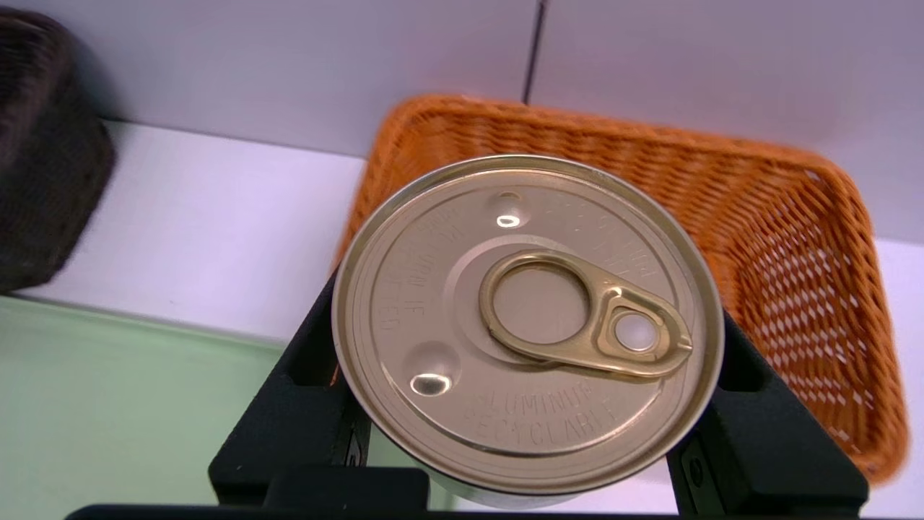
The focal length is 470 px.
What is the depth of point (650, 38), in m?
0.25
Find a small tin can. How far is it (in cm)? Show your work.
Position in the image: (528, 313)
Endpoints: (377, 424), (679, 226)
Size in pixels = √((679 − 377)² + (424 − 226)²) = 361 px
True size ≈ 6.9 cm
Distance from the camera = focal length × true size / size in pixels = 470 × 6.9 / 361 = 9.0 cm
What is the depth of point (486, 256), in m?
0.09
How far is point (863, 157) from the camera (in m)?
0.30
